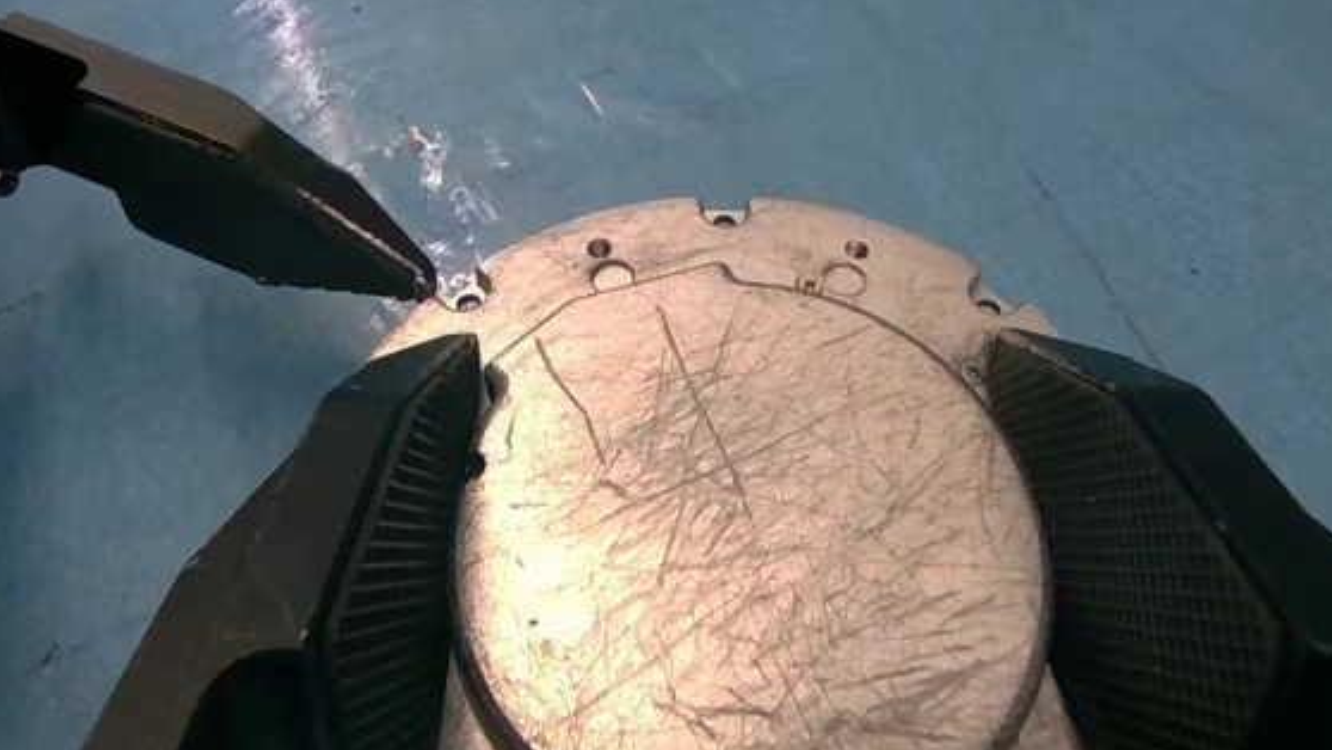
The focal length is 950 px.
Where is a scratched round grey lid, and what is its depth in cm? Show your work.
Pixel: (750, 562)
Edge pixels: (464, 515), (1034, 515)
Size in the image = 1034 - 464 = 570 px
Real size ~ 5.3 cm
Depth = focal length * real size / size in the image = 950 * 5.3 / 570 = 8.8 cm
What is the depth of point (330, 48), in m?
0.201
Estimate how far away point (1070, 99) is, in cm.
18.1
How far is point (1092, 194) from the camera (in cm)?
16.7
